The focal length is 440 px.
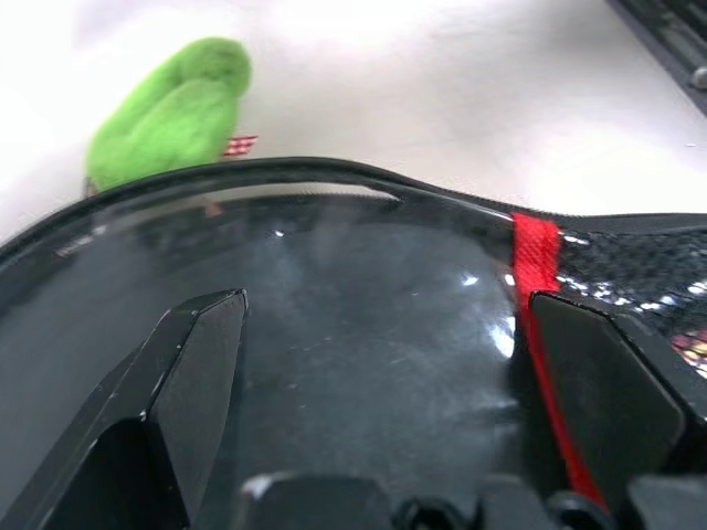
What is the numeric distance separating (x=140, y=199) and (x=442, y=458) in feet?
0.339

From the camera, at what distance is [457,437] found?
9.4cm

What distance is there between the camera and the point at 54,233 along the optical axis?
0.387 ft

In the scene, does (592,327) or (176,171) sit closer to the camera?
(592,327)

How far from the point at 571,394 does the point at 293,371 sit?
0.195 feet

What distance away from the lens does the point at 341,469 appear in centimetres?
9.0

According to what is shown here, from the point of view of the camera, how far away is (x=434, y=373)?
101mm

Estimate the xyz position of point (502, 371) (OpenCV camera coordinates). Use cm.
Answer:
(3.4, 2.4, 9.9)

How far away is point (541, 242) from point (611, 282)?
1.8 cm

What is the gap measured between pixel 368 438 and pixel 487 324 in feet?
0.128

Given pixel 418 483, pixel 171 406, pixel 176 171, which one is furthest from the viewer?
pixel 176 171

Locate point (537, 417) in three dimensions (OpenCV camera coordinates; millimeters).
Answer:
(40, 32, 93)

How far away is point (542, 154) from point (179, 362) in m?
0.125

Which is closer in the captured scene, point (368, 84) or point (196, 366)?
point (196, 366)

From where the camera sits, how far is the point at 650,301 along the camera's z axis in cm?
10.0

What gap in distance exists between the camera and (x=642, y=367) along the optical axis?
67 mm

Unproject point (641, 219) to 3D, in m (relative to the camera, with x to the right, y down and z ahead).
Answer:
(0.075, -0.013, 0.112)

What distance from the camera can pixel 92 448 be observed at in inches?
2.10

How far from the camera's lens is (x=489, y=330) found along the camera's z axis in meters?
0.104

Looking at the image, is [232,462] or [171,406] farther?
[232,462]

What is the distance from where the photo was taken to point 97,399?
0.060 meters

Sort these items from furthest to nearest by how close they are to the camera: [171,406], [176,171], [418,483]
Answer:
[176,171] → [418,483] → [171,406]

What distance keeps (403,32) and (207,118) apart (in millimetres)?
94
